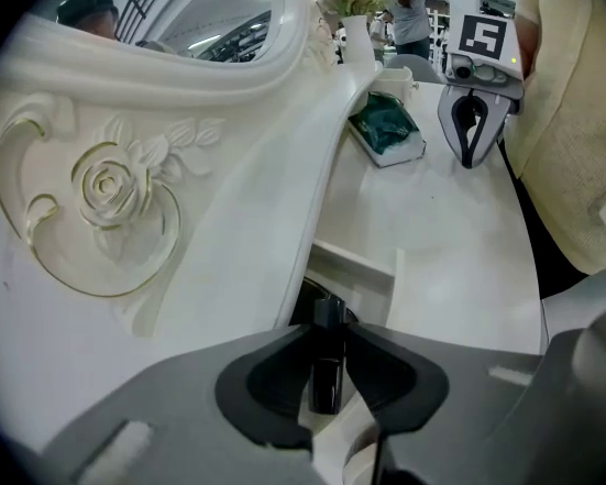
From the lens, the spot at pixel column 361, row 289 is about 16.1 cm away.
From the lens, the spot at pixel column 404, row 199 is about 20.3 cm away.
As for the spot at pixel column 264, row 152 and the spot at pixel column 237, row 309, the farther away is the spot at pixel column 264, row 152.
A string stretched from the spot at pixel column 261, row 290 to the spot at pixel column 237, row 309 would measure 2.5 cm.
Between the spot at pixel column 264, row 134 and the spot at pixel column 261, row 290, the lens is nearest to the spot at pixel column 261, row 290.
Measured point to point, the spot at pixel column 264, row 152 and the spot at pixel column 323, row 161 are 9.4 cm apart.
